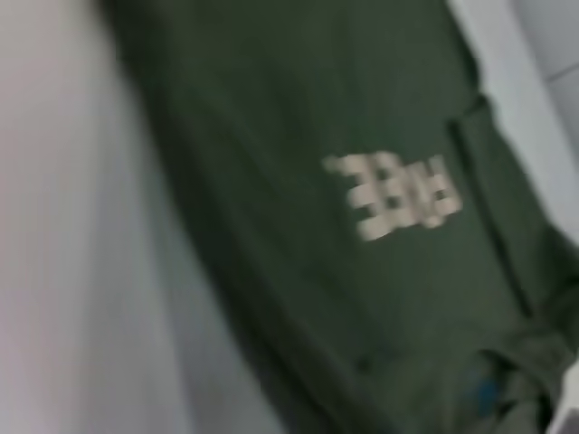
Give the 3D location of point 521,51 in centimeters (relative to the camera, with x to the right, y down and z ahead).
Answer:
(33.4, -23.9, 78.3)

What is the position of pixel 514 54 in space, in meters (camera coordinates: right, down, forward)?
(0.307, -0.221, 0.740)

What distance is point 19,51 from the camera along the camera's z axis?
0.654 ft

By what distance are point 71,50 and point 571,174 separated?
2.356 feet

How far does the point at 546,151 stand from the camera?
69.7 centimetres

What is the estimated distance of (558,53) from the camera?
2.962 feet

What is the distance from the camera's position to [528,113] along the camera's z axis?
0.695 m

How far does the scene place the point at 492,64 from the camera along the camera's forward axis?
0.646 m

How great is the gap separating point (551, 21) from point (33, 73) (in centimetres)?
91.7

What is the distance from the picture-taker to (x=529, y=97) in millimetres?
727

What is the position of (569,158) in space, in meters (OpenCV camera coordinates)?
(0.402, -0.088, 0.784)

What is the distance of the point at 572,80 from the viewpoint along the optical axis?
0.895m

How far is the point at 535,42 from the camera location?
35.44 inches

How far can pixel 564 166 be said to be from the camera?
0.743m

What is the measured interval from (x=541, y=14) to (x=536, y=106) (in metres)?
0.267
